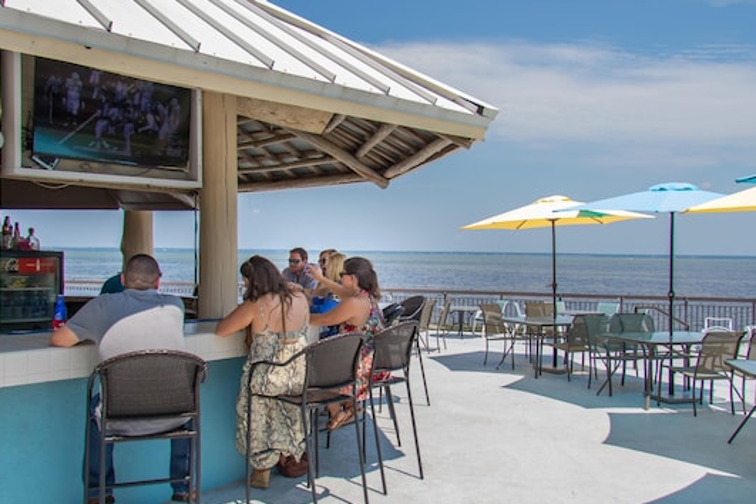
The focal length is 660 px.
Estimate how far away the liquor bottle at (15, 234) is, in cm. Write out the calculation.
Opposite edges: (18, 221), (13, 249)
Physical span ~ 27.5 cm
Span in the image = sqrt((18 - 13)**2 + (249 - 221)**2) = 28 px
Distance from the camera = focal length * physical span / span in the image = 660 * 27.5 / 28 = 648.2 cm
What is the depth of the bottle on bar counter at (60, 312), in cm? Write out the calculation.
Opposite edges: (60, 294), (56, 329)
Physical span ~ 22.7 cm
Span in the image = sqrt((60 - 56)**2 + (329 - 294)**2) = 35 px
Distance from the camera = focal length * physical span / span in the image = 660 * 22.7 / 35 = 428.1 cm
